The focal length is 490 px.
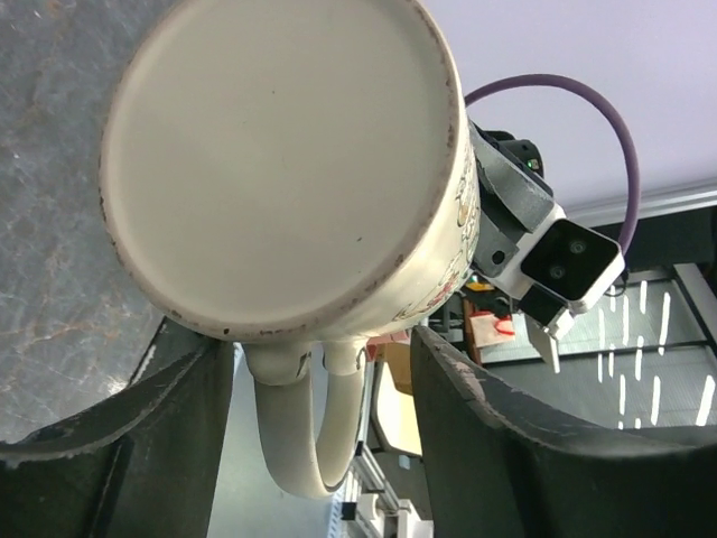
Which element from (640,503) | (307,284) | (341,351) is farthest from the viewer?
(341,351)

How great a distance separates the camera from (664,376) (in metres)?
3.74

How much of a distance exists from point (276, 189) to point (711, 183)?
869 mm

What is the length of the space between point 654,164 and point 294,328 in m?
0.83

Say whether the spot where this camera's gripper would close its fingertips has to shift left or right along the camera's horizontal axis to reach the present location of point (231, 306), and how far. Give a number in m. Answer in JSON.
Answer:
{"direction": "left", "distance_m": 0.018}

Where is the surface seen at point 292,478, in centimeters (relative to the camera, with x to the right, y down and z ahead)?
(-1.8, 5.8, 13.2)

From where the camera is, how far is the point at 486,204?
252 mm

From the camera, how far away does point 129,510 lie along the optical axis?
0.07 m

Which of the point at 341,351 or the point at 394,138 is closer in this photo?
the point at 394,138

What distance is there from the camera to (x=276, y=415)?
12.4 cm

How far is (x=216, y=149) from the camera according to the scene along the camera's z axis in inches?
4.74

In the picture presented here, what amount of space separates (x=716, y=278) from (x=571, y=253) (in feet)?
12.27

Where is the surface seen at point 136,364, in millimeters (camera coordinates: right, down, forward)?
(-201, 87, 423)

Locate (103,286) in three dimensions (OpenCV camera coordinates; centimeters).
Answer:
(-22.0, 1.5, 40.2)

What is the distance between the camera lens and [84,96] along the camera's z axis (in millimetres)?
415

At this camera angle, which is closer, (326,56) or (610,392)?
(326,56)

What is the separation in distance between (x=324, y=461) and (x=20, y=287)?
292mm

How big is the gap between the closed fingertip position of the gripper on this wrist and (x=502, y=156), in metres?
0.14

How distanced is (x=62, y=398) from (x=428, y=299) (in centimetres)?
32.9

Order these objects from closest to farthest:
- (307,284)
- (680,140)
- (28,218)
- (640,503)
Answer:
(640,503) → (307,284) → (28,218) → (680,140)

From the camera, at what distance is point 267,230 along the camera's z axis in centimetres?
11.4

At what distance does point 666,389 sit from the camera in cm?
372.2

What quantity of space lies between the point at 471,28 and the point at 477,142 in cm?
51.2

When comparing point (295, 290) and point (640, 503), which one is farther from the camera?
point (295, 290)

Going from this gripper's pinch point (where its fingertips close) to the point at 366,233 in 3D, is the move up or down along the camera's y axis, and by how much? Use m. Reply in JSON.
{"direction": "up", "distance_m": 0.027}

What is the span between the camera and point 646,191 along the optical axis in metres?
0.80

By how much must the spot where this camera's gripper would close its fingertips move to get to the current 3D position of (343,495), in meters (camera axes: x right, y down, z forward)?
(-0.015, 0.362, 0.661)
